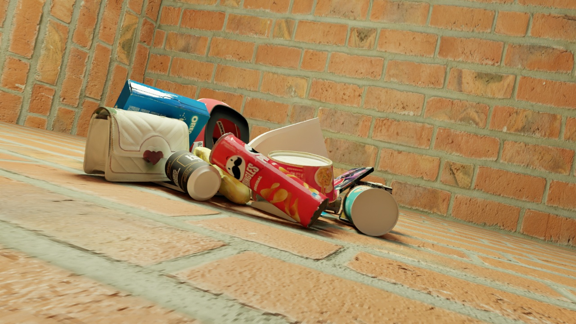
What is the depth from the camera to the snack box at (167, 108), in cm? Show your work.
Edge pixels: (123, 85), (203, 127)
True size parallel to the image plane ≈ 21.7 cm
Size in the image = sqrt((203 - 123)^2 + (127 - 85)^2) = 90 px
Focal length ≈ 410 px
Depth = focal length * true size / size in the image = 410 * 21.7 / 90 = 98.9 cm
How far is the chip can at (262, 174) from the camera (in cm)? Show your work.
Edge pixels: (214, 144), (320, 215)
True size parallel to the image plane ≈ 23.8 cm
Size in the image = sqrt((320 - 214)^2 + (215 - 144)^2) = 128 px
Depth = focal length * true size / size in the image = 410 * 23.8 / 128 = 76.2 cm
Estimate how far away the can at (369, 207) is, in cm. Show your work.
Edge pixels: (340, 214), (399, 214)
True size parallel to the image plane ≈ 13.1 cm
Size in the image = 399 - 340 = 59 px
Depth = focal length * true size / size in the image = 410 * 13.1 / 59 = 91.0 cm
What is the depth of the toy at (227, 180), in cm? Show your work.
Edge pixels: (193, 149), (246, 203)
True size parallel to the image plane ≈ 16.7 cm
Size in the image = sqrt((246 - 193)^2 + (203 - 149)^2) = 76 px
Depth = focal length * true size / size in the image = 410 * 16.7 / 76 = 90.1 cm
